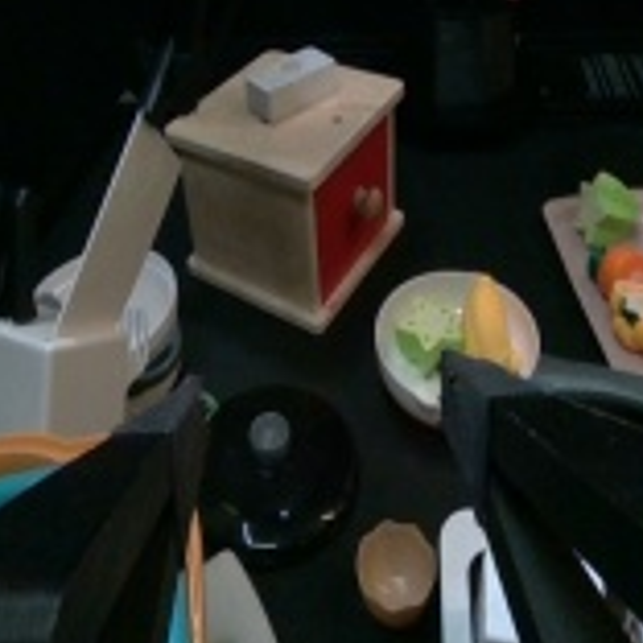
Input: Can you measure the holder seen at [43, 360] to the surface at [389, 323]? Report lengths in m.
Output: 0.229 m
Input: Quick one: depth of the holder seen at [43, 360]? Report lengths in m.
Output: 0.304 m
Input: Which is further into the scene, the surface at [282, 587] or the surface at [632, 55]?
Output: the surface at [632, 55]
